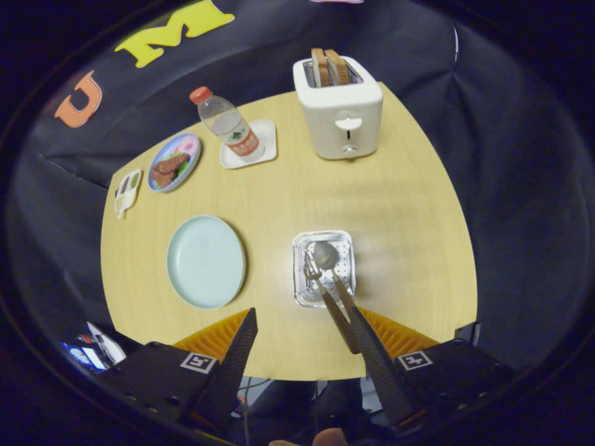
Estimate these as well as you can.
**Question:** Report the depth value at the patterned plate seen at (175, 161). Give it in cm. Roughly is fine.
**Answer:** 45

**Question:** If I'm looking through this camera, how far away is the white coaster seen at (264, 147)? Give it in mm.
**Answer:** 410

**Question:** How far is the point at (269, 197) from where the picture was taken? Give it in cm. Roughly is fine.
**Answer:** 38

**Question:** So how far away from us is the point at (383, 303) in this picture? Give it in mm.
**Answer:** 272

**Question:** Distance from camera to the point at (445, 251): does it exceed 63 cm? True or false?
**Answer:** false

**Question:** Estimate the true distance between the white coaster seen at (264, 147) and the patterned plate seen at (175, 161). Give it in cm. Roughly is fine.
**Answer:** 26

